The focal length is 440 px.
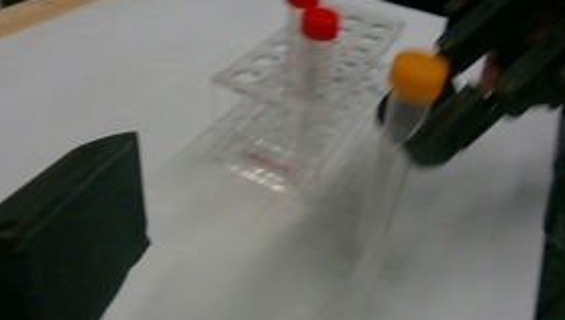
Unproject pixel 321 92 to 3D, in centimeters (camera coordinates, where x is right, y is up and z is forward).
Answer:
(2.3, 3.9, 25.7)

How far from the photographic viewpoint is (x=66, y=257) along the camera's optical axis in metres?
0.069

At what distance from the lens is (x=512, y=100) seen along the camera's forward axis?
0.166m

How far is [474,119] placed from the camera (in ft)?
0.574

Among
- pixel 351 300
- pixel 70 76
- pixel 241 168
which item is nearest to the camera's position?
pixel 351 300

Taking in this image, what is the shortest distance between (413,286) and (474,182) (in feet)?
0.356

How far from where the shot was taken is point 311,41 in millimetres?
230

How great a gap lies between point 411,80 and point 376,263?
0.140 m

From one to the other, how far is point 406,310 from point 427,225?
0.067 metres

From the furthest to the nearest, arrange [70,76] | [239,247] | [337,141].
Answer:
[70,76] → [337,141] → [239,247]

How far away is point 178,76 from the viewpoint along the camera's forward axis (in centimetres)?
40.5

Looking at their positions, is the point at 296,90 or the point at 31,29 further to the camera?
the point at 31,29

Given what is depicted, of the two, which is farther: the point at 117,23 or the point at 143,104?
the point at 117,23

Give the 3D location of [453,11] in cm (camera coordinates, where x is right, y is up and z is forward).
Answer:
(8.2, 7.1, 20.5)

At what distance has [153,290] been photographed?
0.248m

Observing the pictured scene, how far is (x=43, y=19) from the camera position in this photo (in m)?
0.507

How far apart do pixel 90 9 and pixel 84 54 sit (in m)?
0.100

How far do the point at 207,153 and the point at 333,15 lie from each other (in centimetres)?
15.0

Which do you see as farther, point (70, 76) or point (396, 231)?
point (70, 76)

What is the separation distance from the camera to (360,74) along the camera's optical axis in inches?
11.74

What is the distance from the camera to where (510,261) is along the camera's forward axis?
0.272 metres

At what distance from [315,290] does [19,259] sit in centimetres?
20.8

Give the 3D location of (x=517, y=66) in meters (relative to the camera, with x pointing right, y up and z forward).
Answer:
(0.093, 0.037, 0.169)
